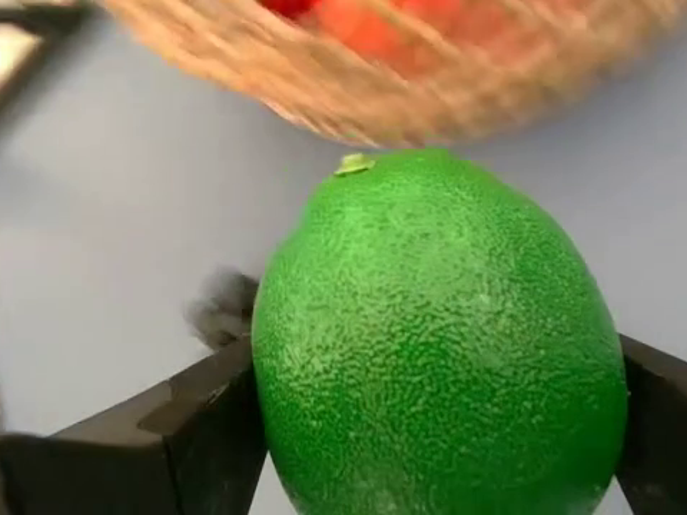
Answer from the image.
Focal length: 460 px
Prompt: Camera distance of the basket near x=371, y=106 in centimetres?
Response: 19.4

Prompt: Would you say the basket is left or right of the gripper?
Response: left

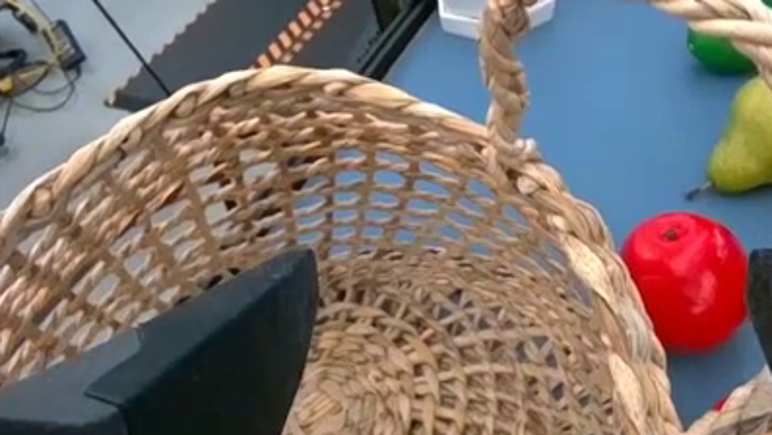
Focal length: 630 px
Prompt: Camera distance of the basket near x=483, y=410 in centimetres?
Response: 37.9

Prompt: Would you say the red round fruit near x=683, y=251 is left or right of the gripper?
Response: right

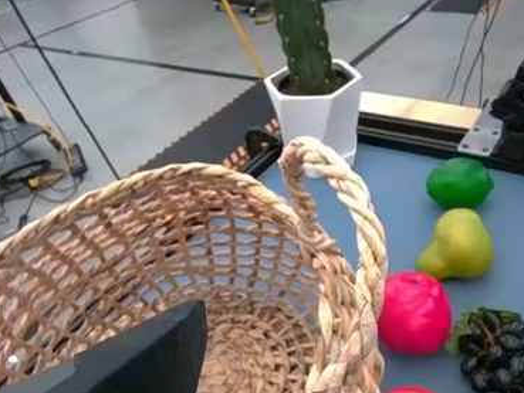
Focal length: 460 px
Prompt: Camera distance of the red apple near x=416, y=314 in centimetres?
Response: 44.3

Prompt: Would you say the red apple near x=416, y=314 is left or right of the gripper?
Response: right

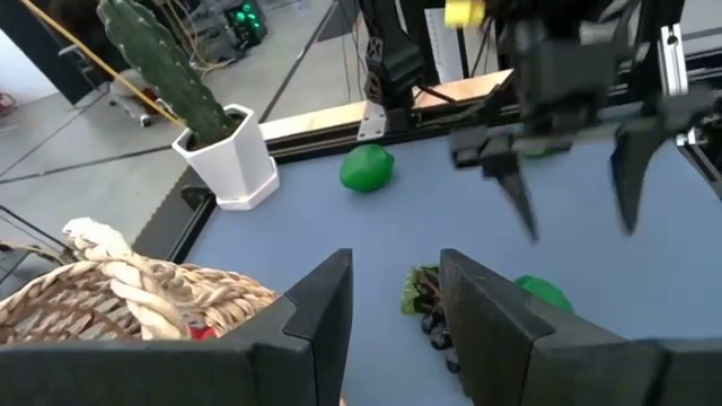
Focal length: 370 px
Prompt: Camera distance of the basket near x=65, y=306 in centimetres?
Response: 28.9

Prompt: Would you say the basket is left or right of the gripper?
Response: left

